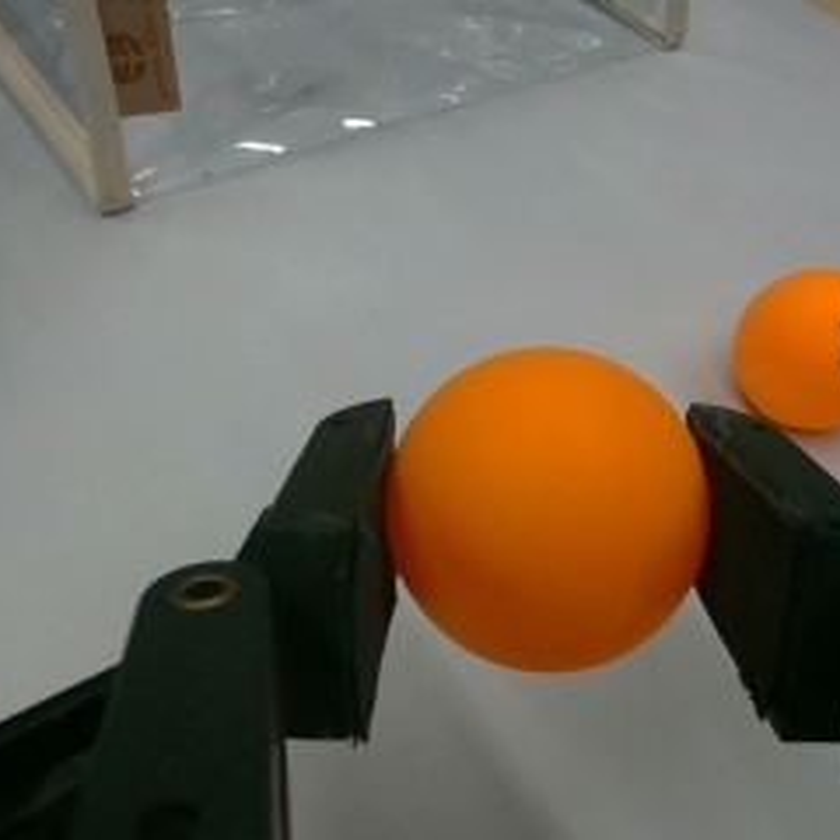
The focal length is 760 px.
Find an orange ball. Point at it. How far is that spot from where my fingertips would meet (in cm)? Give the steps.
Where the fingertips would meet: pixel (538, 463), depth ~ 11.2 cm
Orange ball: pixel (820, 327), depth ~ 17.3 cm
Ahead = object depth - fingertip depth = 17.3 - 11.2 = 6.1 cm
Right of the fingertips ~ 6.9 cm
Down from the fingertips ~ -2.7 cm
Total distance = sqrt(ahead**2 + right**2 + down**2) = sqrt(6.1**2 + 6.9**2 + (-2.7)**2) = 9.6 cm
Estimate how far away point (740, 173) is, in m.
0.271
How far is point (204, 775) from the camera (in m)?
0.048
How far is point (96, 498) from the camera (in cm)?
16.7
